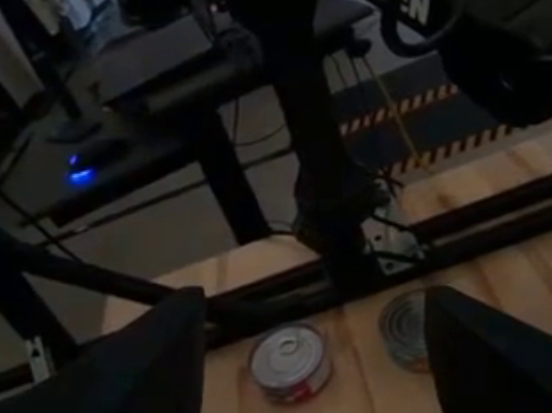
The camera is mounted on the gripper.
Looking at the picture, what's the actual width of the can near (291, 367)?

81 mm, roughly.

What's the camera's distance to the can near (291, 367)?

Roughly 591 mm.

